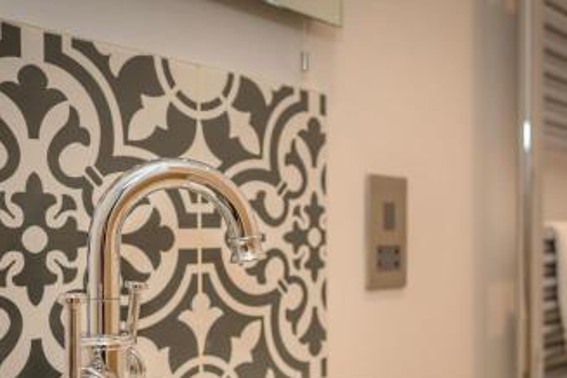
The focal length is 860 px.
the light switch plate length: 5.6 inches
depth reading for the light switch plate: 43.9 inches
